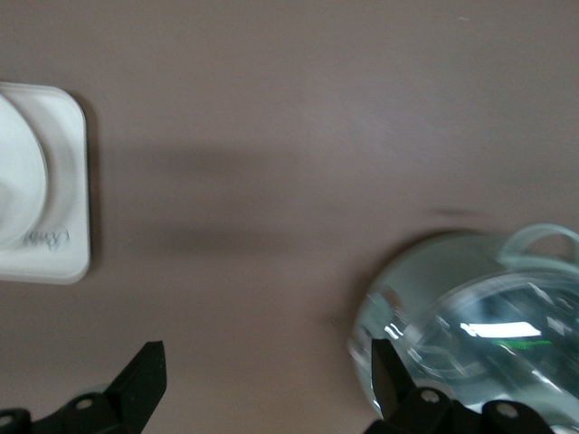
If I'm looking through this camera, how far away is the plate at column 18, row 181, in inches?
Close to 15.8 in.
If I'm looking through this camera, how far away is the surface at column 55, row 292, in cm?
Maybe 43.1 cm.
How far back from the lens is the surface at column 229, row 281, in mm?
Estimated at 426 mm.
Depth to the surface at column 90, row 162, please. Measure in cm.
Roughly 39.8 cm from the viewpoint.
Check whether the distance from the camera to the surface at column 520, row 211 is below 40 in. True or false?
true
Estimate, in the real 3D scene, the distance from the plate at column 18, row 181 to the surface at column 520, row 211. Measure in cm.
Best guess: 58.2 cm.
